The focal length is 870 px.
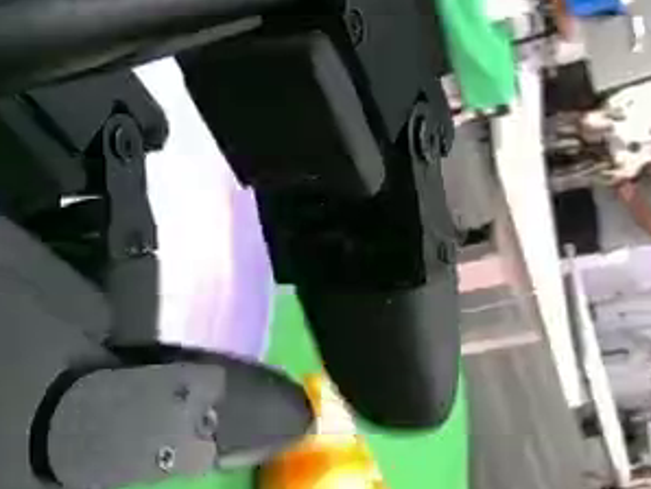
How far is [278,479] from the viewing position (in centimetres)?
37.7

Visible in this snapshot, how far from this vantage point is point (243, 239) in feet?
1.281

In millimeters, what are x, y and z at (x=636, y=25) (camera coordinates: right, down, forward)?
(483, -343, 1323)

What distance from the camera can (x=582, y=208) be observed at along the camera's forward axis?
183.55 inches

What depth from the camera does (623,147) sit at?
455.2 cm

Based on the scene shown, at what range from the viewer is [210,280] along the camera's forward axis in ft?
1.222

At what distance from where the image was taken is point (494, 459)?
393.7 centimetres

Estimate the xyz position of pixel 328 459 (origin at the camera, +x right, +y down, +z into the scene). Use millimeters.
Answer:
(1, 95, 383)

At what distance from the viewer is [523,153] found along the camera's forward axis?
1614mm

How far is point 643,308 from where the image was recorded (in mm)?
4619

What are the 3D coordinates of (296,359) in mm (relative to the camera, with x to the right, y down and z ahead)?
(-16, 61, 460)

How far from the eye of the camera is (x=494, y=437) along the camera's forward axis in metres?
3.949
